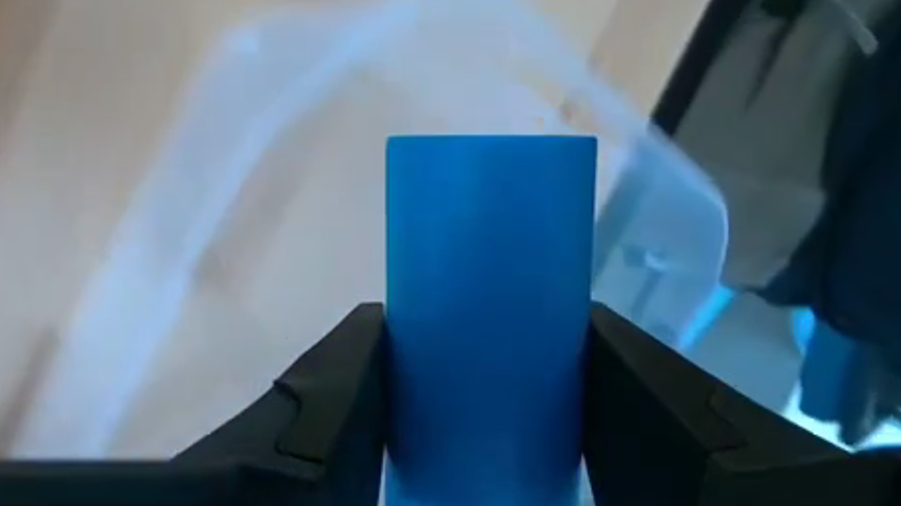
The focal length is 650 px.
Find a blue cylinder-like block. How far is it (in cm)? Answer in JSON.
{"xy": [489, 193], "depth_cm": 8.4}
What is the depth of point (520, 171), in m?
0.083
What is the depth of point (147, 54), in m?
0.167
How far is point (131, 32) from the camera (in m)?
0.163
